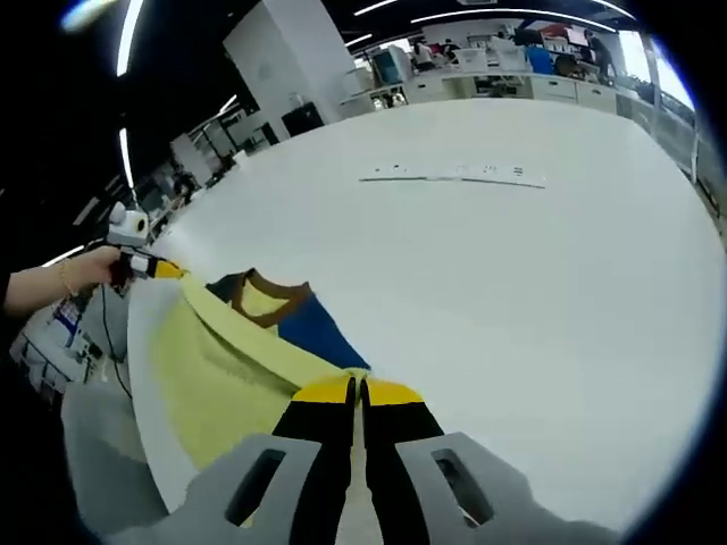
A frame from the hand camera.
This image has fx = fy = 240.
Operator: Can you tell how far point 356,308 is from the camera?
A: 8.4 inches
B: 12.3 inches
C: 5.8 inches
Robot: A
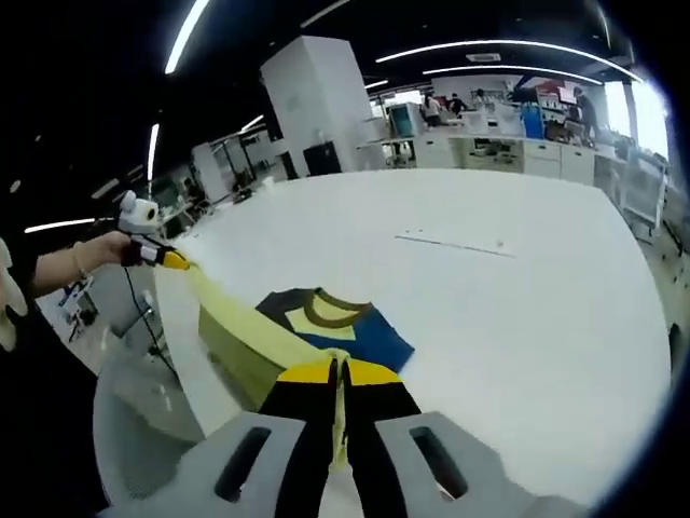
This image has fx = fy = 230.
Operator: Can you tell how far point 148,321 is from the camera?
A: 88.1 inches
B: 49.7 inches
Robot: B
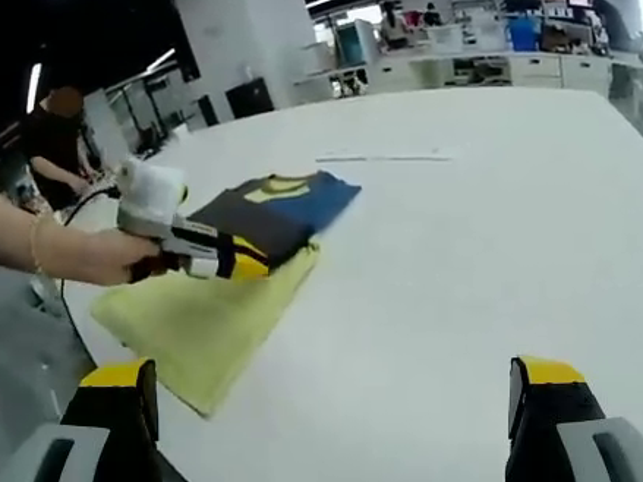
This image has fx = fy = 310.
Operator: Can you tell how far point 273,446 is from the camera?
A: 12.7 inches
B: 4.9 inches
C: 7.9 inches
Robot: C
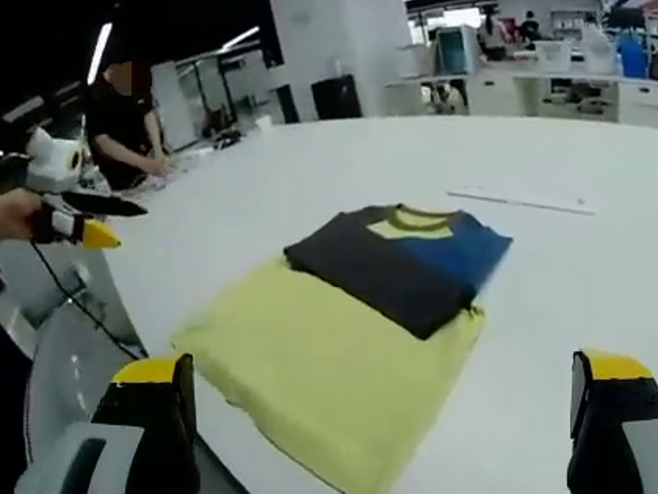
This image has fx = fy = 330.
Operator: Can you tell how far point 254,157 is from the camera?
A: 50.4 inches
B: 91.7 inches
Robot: A
